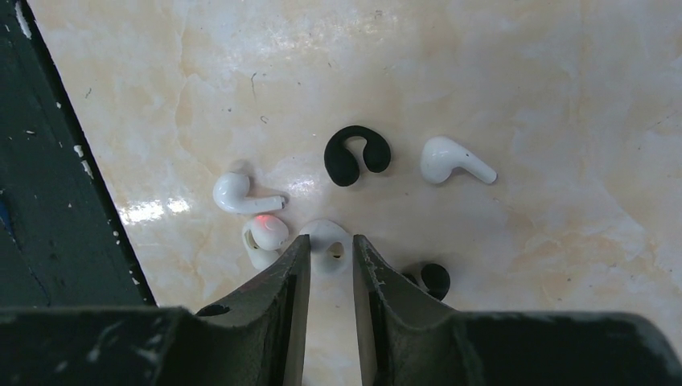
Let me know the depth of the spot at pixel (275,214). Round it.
roughly 17cm
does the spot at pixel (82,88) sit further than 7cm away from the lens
yes
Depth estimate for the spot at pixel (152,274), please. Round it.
roughly 19cm
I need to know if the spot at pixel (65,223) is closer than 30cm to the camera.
yes
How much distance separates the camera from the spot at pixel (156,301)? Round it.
roughly 20cm
